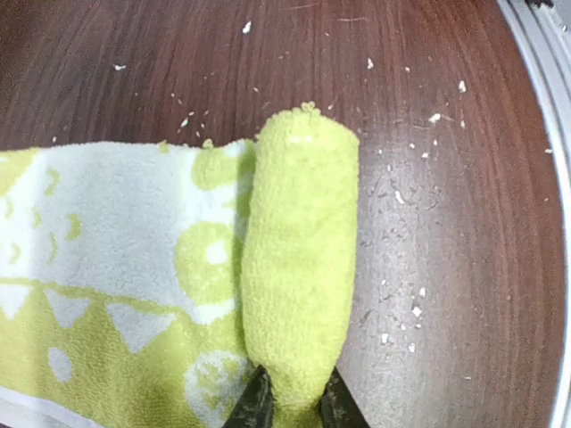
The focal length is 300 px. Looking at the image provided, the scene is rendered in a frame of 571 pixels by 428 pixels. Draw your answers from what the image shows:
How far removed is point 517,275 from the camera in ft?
0.384

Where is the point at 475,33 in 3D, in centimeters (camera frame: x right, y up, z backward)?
(11.8, 12.3, -14.3)

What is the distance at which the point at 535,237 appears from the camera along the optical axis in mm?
121

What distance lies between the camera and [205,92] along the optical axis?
0.121m

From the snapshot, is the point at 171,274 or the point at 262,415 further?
the point at 171,274

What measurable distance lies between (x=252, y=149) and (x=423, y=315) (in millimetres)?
92

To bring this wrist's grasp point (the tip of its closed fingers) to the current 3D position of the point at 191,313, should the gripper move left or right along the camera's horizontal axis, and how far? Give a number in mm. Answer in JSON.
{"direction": "left", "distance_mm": 34}

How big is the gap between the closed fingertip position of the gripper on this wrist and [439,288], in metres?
0.068

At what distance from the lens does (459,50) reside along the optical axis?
0.138 metres

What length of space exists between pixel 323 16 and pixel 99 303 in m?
0.169

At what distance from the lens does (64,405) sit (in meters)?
0.080

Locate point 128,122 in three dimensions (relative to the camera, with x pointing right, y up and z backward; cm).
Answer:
(-7.4, 4.5, -11.7)

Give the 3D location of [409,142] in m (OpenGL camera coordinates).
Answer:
(0.052, 0.036, -0.124)

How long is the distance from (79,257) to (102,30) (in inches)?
5.26

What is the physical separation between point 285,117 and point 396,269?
2.88 inches

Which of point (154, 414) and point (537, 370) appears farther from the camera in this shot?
point (537, 370)

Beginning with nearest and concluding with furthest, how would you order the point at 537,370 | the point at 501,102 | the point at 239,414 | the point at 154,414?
the point at 239,414, the point at 154,414, the point at 537,370, the point at 501,102

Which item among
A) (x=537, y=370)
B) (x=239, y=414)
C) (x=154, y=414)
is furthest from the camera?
(x=537, y=370)

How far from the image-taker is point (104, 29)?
0.126 meters

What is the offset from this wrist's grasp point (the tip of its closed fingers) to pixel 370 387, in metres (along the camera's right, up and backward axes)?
(0.030, -0.013, -0.012)

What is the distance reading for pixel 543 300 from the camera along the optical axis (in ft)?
0.380

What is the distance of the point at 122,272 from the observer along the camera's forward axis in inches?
3.60

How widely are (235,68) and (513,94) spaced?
0.160 metres

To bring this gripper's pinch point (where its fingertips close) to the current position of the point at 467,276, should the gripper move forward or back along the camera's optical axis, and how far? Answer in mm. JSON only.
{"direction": "forward", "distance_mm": 22}

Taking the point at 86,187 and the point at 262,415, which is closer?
the point at 262,415

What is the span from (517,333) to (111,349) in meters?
0.177

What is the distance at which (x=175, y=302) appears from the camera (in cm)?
9.1
